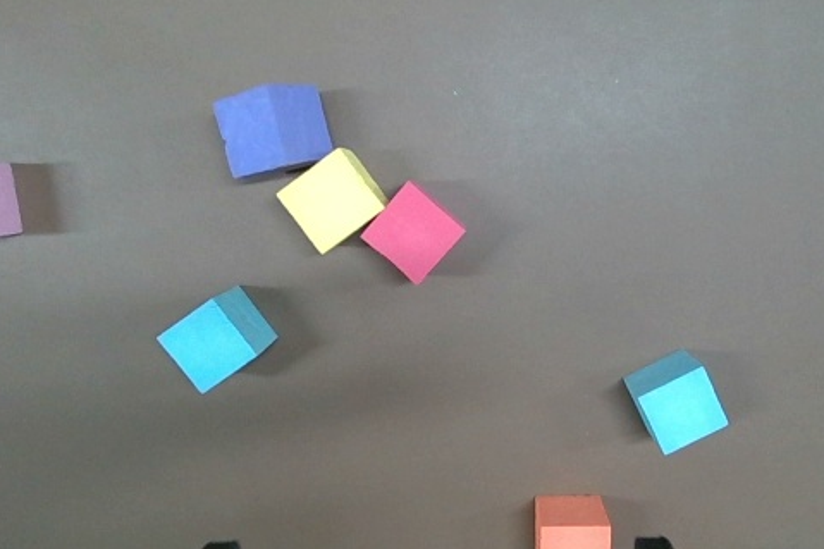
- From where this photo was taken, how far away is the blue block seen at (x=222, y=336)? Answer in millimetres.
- Maybe 534 mm.
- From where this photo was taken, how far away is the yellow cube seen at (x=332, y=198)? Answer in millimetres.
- Maybe 519 mm.
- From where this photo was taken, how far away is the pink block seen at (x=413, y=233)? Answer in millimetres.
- Maybe 531 mm.
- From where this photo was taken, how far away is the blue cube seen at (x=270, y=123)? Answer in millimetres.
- Maybe 496 mm.
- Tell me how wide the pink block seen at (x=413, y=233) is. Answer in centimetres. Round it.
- It's about 6 cm across.
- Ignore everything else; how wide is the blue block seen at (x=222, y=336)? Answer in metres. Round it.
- Best guess: 0.08 m.
